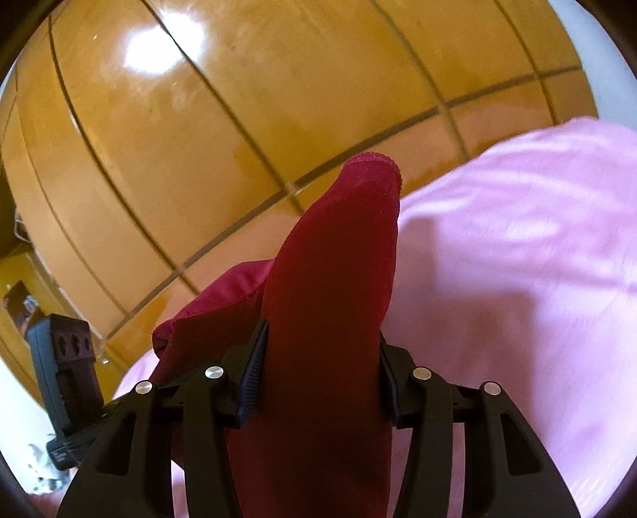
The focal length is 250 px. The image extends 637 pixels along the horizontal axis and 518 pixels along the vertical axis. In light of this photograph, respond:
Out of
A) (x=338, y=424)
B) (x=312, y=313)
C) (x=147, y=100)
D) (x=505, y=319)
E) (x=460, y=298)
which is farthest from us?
(x=147, y=100)

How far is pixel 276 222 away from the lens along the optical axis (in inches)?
20.52

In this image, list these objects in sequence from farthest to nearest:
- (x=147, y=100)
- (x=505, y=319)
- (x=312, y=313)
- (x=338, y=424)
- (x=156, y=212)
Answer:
(x=156, y=212) > (x=147, y=100) > (x=505, y=319) > (x=312, y=313) > (x=338, y=424)

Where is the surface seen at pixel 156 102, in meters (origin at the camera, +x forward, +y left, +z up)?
(0.370, 0.356, 0.361)

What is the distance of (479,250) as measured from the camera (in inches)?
9.36

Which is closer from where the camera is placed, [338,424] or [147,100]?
[338,424]

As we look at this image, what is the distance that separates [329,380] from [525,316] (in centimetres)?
18.9

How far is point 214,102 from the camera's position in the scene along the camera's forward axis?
38.6 cm

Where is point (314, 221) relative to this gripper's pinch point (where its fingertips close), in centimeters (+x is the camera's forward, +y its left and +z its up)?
(0.6, 0.2, 6.0)

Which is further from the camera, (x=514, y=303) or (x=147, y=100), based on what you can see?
(x=147, y=100)

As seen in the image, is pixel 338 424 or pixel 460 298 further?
pixel 460 298

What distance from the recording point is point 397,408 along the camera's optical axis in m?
0.064

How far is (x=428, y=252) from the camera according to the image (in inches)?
11.37

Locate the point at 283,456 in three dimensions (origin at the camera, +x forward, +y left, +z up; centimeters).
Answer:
(6.6, 1.1, -6.7)

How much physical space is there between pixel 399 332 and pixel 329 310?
16.1 centimetres

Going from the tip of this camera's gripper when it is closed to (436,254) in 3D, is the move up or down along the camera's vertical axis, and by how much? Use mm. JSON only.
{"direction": "up", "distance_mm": 50}

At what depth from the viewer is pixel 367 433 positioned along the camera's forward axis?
7.0 cm

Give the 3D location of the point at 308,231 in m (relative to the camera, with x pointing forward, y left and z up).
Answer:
(0.130, 0.004, 0.018)

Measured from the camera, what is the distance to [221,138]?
42.9 centimetres

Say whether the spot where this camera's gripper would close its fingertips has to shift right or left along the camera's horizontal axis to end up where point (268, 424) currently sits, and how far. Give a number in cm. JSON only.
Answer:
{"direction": "left", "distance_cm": 1.9}

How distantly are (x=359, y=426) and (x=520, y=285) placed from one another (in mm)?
208

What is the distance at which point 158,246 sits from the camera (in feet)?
1.823

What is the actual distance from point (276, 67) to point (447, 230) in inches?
16.49

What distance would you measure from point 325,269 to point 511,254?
0.227 metres

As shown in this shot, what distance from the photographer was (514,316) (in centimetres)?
15.8

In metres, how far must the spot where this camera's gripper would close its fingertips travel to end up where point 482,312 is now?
0.160

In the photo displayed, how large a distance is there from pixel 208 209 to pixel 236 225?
75 mm
